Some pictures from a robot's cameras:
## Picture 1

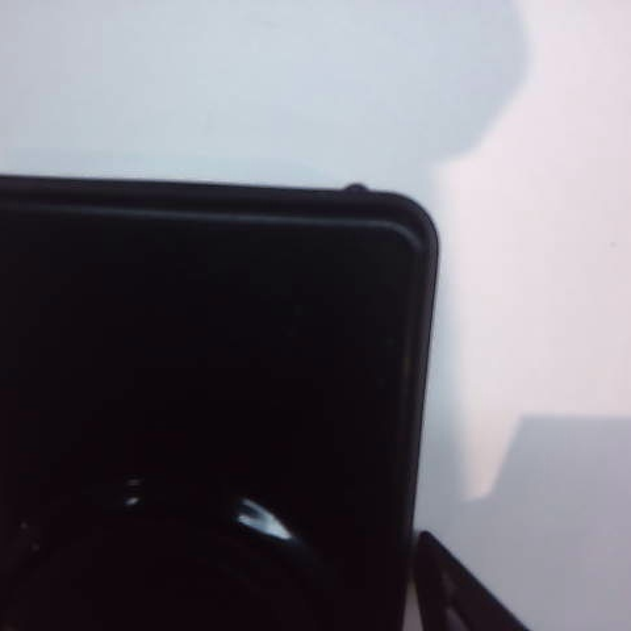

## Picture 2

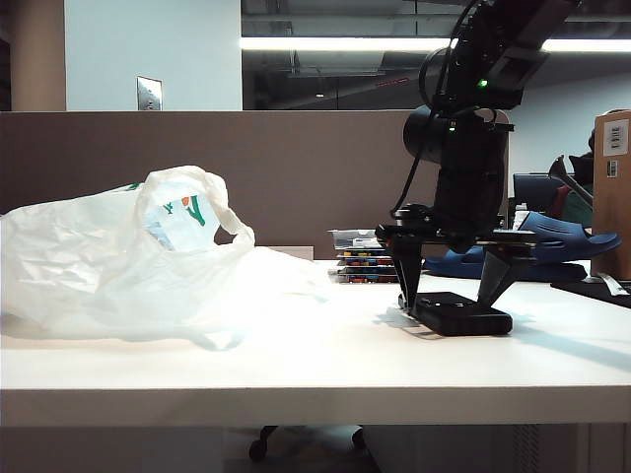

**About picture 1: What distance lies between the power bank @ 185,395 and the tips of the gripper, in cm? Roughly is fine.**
Approximately 3 cm.

